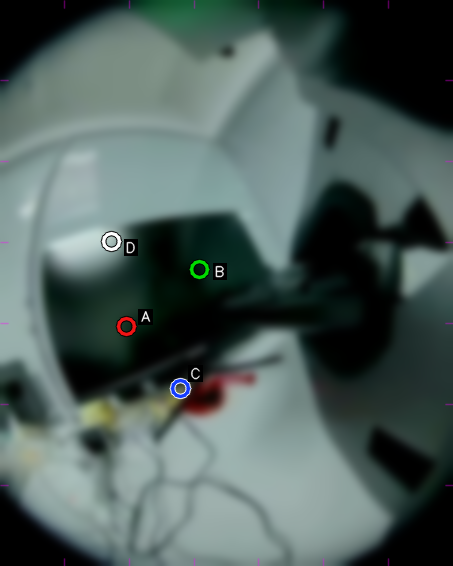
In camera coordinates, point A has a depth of 22.8 cm.
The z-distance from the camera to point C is 29.0 cm.
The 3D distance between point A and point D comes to 20.5 cm.
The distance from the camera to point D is 25.7 cm.
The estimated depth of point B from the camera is 33.2 cm.
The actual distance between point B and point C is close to 32.2 cm.
